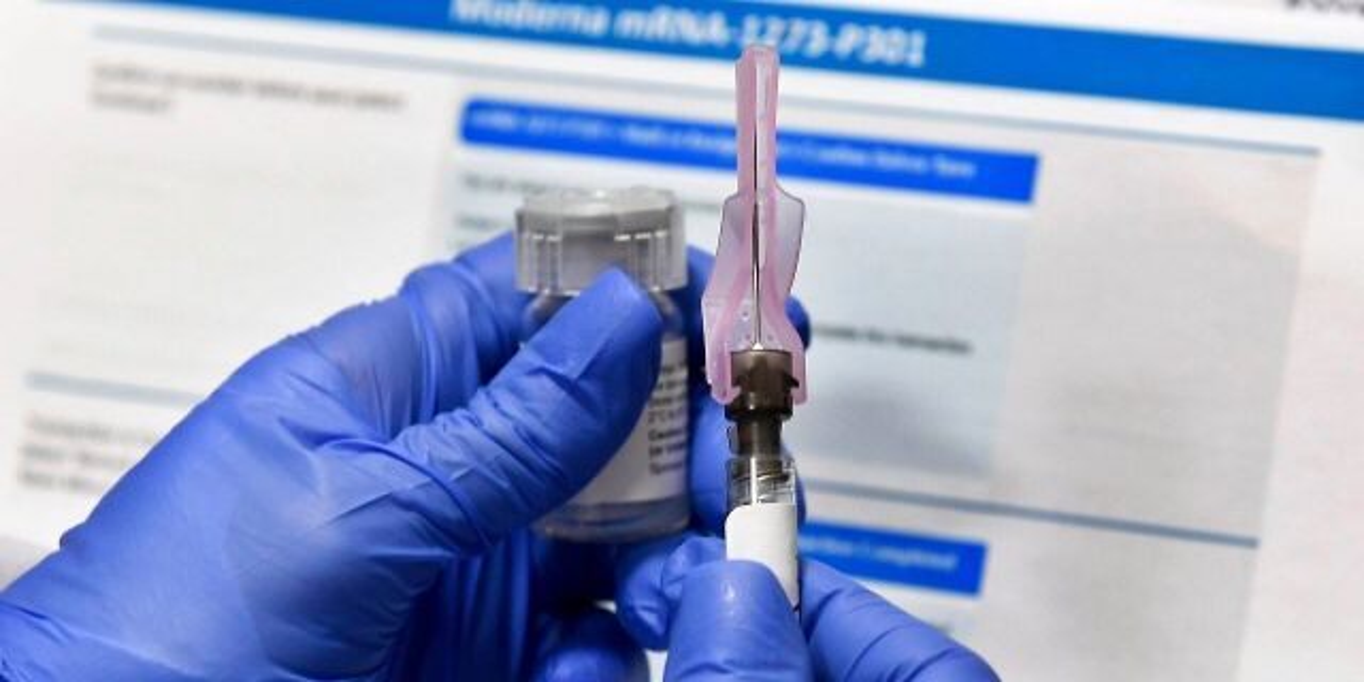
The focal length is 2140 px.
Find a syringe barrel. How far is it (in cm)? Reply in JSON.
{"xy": [766, 518], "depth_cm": 29.6}
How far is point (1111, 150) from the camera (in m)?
0.367
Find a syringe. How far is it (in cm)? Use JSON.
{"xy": [757, 333], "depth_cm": 30.2}
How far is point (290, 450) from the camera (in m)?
0.320
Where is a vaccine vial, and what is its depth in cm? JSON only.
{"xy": [657, 269], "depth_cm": 32.3}
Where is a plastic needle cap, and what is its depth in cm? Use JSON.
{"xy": [753, 241], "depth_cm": 29.8}
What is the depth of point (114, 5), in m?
0.407
